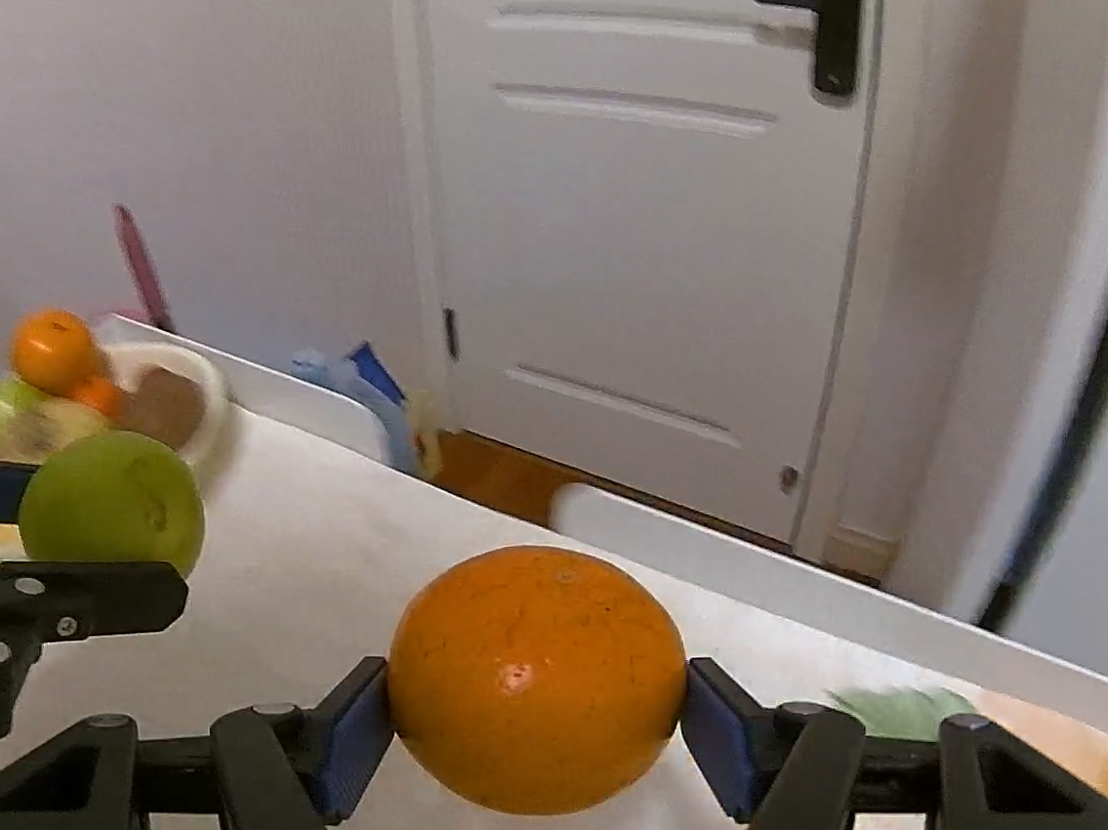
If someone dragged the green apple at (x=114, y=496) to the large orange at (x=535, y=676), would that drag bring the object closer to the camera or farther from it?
closer
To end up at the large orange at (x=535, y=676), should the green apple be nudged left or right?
right
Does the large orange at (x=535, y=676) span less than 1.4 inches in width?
no
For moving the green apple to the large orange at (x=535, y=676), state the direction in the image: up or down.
down
